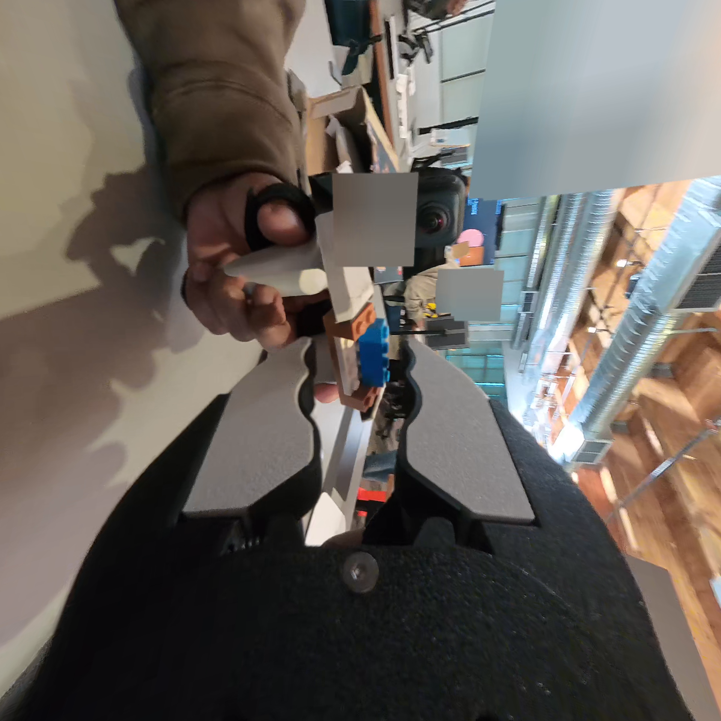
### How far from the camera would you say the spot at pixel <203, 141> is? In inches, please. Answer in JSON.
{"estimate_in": 7.3}

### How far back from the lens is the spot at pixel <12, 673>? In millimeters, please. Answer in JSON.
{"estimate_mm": 141}

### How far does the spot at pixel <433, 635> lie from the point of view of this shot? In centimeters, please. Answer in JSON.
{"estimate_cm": 4.3}

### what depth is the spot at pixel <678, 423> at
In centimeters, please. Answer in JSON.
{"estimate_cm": 313.6}

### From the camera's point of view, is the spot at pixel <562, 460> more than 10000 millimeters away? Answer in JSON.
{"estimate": false}

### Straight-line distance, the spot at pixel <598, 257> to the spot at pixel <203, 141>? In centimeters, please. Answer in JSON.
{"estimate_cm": 571.4}

